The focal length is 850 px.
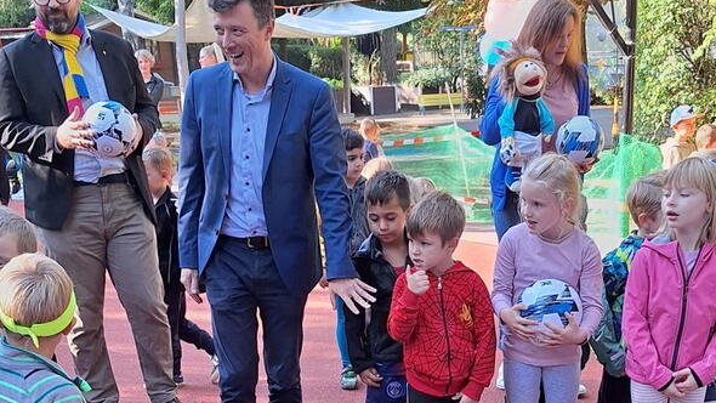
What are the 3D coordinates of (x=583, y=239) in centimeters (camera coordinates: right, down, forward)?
(91, 15, 342)

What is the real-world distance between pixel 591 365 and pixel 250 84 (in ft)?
10.2

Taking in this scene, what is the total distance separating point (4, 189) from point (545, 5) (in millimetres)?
8381

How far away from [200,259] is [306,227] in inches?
17.8

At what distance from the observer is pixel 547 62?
4.42m

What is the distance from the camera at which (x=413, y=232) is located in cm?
330

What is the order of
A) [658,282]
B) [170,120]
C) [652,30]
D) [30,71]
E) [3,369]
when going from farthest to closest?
[170,120] > [652,30] > [30,71] > [658,282] > [3,369]

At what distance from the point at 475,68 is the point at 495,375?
23.8 meters

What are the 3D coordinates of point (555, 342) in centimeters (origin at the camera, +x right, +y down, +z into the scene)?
(76, 55, 326)

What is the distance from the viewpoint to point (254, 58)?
329 cm

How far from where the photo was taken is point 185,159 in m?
3.54

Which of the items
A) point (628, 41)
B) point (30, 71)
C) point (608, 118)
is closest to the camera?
point (30, 71)

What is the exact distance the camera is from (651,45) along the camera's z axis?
37.9 feet

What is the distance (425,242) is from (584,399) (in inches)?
82.9

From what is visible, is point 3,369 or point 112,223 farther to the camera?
point 112,223

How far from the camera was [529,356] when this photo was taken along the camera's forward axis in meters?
3.40

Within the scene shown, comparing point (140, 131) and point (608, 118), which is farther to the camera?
point (608, 118)

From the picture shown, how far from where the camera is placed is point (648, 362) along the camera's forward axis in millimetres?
3173

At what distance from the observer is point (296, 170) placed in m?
3.39

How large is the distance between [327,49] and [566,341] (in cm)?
3362

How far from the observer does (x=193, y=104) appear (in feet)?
11.4

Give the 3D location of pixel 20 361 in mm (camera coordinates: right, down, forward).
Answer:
(-1059, 500, 2681)
